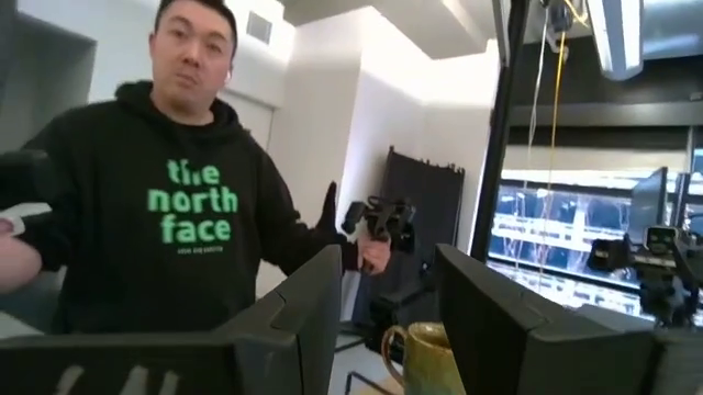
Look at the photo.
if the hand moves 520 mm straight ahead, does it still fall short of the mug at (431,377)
No.
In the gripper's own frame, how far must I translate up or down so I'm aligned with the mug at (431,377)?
319 mm down.
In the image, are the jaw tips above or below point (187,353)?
Above.
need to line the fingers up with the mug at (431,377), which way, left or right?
Right.
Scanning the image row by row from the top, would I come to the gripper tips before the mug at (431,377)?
Yes.
